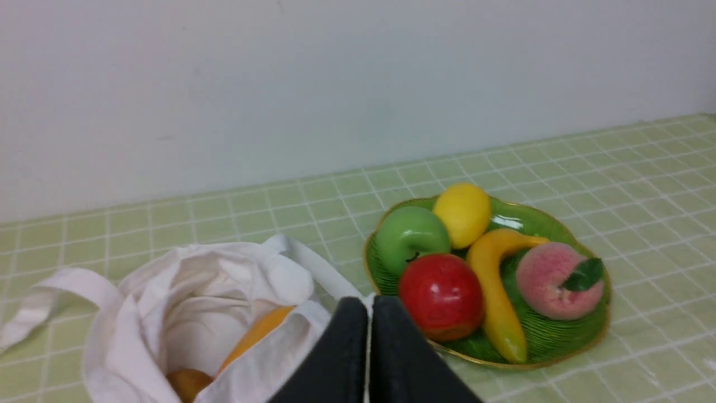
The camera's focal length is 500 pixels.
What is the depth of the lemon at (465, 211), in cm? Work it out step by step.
Real size ≈ 6.5 cm
Endpoints: (451, 186), (479, 237)
Apparent size = √((479 − 451)² + (237 − 186)²) = 58 px
Distance from the camera = focal length × real size / apparent size = 500 × 6.5 / 58 = 56.0 cm
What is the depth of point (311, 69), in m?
0.602
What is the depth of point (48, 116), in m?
0.541
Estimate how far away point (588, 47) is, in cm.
71.7
